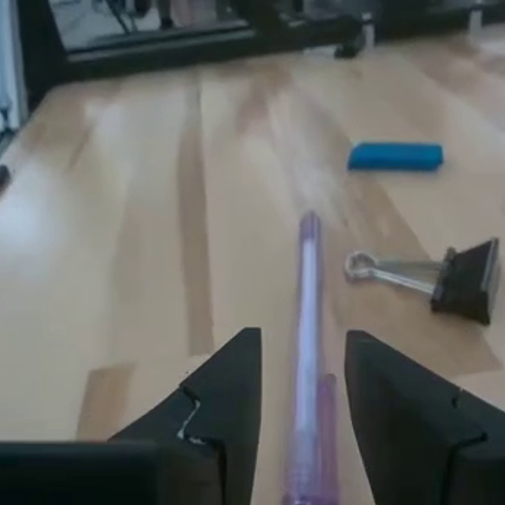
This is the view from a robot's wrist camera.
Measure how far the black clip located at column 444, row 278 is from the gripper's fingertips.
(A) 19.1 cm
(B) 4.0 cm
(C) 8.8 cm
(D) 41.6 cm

(C) 8.8 cm

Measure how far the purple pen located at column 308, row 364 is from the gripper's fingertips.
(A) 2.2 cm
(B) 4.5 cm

(B) 4.5 cm

